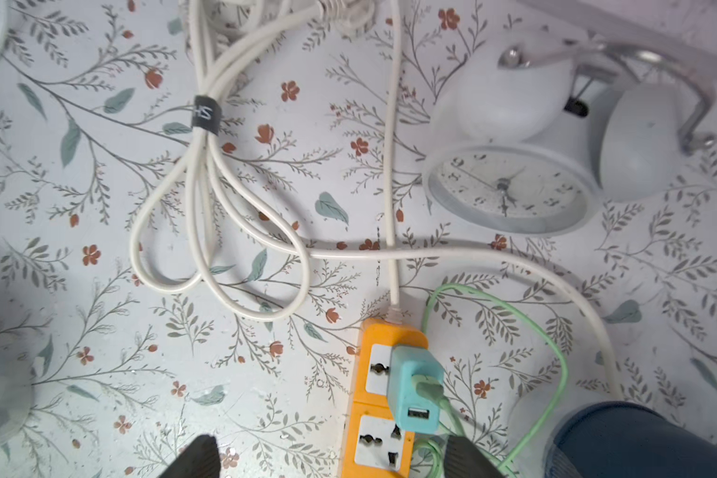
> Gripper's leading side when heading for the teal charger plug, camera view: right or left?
Right.
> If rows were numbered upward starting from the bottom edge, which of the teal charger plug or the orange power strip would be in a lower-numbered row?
The orange power strip.
